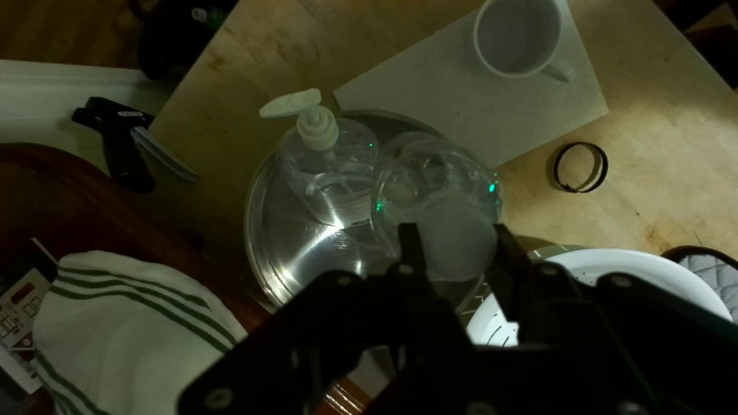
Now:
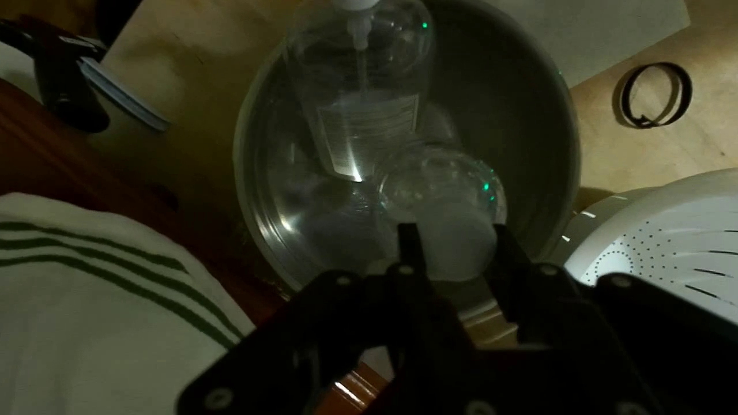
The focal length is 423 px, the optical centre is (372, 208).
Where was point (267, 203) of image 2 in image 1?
[269, 251]
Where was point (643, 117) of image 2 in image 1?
[567, 185]
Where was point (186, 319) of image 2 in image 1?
[208, 340]
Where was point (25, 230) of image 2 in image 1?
[102, 275]
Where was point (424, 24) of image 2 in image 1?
[371, 144]
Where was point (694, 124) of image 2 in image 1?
[613, 190]
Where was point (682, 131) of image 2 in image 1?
[604, 195]
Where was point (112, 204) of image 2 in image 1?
[158, 252]
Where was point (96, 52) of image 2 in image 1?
[144, 120]
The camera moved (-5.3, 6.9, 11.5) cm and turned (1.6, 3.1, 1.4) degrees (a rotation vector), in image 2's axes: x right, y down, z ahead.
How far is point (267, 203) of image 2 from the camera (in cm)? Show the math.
Same point in image 1: (269, 251)
Lens distortion: small
Without the rotation = (269, 251) rotated by (-1.6, -3.1, -1.4) degrees = (245, 267)
Shift in y = 267 - 203 = 64 px
Pixels from centre = 267 - 208 = 59 px
Depth = (focal length * move down - pixels from centre * move ahead) / shift = (423 * 6.9 - 59 * 11.5) / 64 = (2918.7 - 678.5) / 64 = 2240.2 / 64 = 35.0 cm
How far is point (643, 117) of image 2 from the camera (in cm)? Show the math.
Same point in image 1: (567, 185)
Lens distortion: small
Without the rotation = (567, 185) rotated by (-1.6, -3.1, -1.4) degrees = (539, 193)
Shift in x = 539 - 643 = -104 px
Pixels from centre = 539 - 372 = 167 px
Depth = (focal length * move right - pixels from centre * move ahead) / shift = (423 * (-5.3) - 167 * 11.5) / (-104) = (-2241.9 - 1920.5) / (-104) = -4162.4 / (-104) = 40.0 cm
